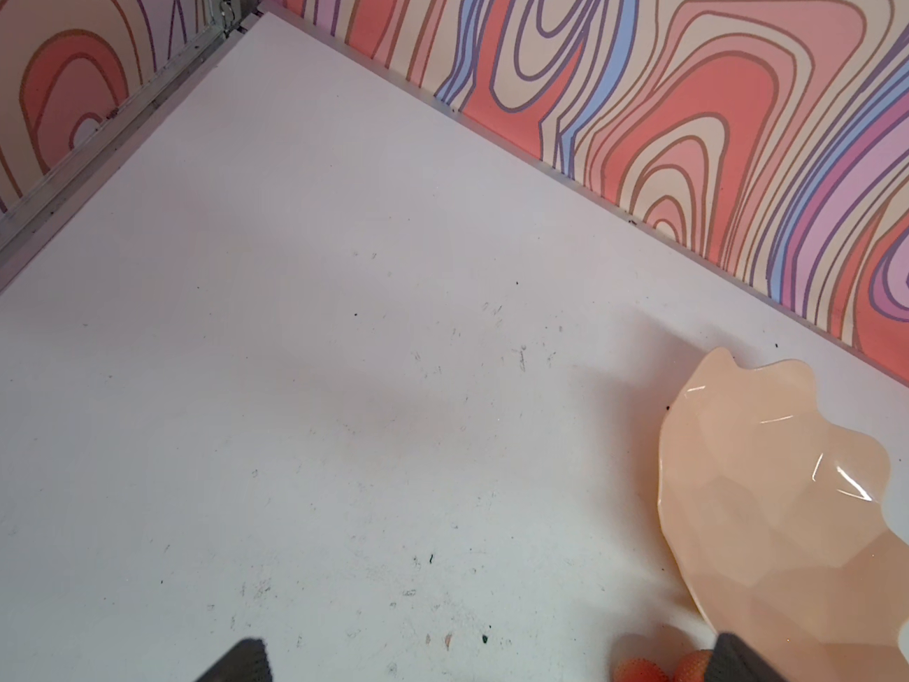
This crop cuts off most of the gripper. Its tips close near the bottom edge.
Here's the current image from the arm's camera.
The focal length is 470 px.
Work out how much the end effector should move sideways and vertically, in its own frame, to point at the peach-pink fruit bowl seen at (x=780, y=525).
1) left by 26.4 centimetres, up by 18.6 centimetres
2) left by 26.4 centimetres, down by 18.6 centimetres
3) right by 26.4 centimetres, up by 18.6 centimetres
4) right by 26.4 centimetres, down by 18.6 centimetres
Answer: 4
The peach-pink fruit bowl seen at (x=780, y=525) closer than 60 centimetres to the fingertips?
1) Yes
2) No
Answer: 1
